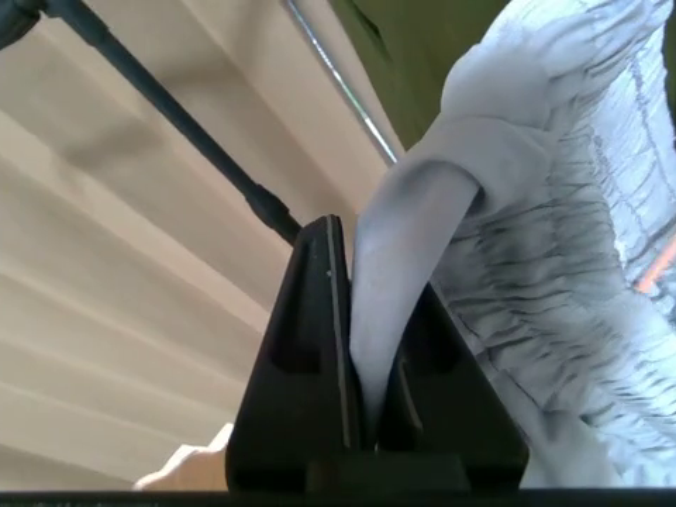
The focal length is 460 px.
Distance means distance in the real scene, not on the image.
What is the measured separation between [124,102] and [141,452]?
1131 mm

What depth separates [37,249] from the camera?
703 mm

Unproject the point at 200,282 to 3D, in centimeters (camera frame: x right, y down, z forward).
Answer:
(-26.5, 5.5, 86.4)

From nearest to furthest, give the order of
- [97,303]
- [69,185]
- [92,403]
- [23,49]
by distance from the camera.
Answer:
[23,49]
[69,185]
[97,303]
[92,403]

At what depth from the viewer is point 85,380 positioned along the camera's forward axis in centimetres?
99.4

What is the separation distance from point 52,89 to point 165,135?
5.82 inches

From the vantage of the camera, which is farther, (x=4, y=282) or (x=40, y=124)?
(x=4, y=282)

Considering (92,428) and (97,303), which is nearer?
(97,303)

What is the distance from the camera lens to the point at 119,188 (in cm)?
66.9

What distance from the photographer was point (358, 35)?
527 mm

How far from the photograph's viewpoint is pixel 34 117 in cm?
56.0

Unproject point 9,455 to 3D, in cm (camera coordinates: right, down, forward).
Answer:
(-85.7, 52.7, 113.4)

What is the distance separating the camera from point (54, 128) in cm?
57.7

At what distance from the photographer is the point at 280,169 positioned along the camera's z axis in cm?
72.3

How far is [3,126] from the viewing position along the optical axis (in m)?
0.554

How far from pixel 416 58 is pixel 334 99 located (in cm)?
15.6

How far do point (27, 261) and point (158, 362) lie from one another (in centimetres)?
40.1

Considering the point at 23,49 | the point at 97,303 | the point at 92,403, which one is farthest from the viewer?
the point at 92,403

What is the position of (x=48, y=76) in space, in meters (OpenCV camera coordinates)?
(-0.351, -0.214, 0.533)

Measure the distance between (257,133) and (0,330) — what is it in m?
0.612

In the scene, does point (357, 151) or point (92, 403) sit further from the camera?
point (92, 403)

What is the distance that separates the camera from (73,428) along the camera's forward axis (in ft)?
3.714

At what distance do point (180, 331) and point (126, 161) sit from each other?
44.0 cm
